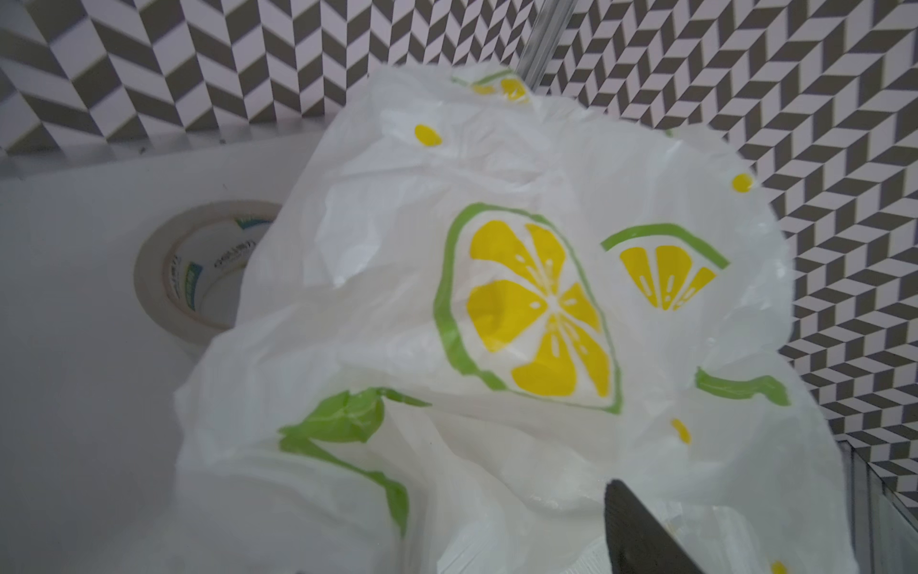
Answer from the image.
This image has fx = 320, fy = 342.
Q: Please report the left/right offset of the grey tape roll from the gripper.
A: 17.5 centimetres to the left
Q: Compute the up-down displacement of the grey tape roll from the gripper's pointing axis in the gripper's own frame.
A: 2.7 centimetres up
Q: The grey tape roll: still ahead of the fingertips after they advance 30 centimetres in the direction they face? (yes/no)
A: No
